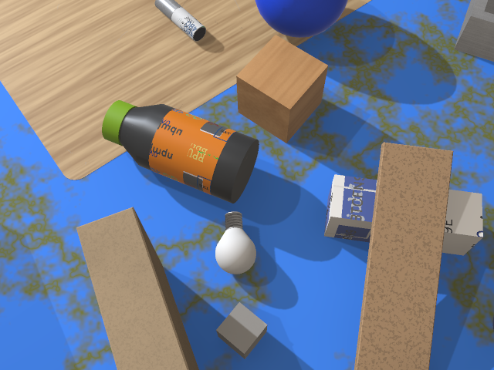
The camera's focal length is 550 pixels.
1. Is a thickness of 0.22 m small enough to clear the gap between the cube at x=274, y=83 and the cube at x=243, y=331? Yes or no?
no
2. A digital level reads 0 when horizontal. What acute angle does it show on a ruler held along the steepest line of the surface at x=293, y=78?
about 0°
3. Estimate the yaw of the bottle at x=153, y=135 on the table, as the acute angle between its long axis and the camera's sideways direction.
about 24°
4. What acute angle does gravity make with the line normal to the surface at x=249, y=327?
about 0°
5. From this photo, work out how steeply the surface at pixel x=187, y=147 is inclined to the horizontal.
about 22°
